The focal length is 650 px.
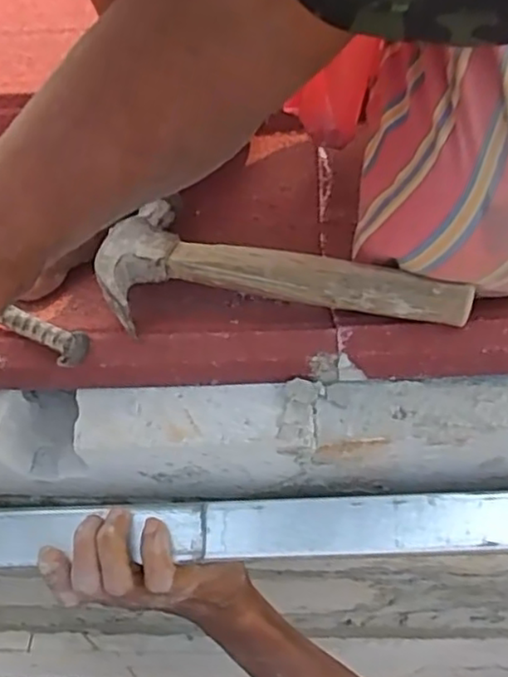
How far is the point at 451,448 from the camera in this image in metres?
0.40

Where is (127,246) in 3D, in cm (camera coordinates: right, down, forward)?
(-8.3, -5.9, 42.9)

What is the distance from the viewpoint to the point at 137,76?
28.8 centimetres

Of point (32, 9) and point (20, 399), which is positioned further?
point (32, 9)

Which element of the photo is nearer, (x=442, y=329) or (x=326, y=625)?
(x=442, y=329)

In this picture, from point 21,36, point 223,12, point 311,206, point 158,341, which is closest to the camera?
point 223,12

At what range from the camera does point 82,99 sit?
293mm

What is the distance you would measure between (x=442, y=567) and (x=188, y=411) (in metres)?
0.37

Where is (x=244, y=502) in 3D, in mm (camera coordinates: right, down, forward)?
(-7, 108, 420)

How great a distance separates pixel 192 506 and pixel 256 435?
71 mm

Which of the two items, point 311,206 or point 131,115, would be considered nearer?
point 131,115

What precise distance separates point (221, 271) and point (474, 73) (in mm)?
177

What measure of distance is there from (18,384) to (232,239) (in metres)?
0.18

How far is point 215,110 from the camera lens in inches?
11.60

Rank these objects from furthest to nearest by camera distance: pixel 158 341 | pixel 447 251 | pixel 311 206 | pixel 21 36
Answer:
pixel 21 36, pixel 311 206, pixel 158 341, pixel 447 251

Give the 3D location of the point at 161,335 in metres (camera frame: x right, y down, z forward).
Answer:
(-0.058, -0.001, 0.408)

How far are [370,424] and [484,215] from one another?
13.3 centimetres

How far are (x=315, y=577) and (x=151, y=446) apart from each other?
350mm

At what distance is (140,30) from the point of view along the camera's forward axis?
11.37 inches

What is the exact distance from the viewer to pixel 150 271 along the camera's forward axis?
430 mm

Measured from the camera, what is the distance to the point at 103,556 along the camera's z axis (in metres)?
0.39

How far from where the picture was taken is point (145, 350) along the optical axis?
1.335ft

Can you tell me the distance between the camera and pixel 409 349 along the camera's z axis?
397 mm
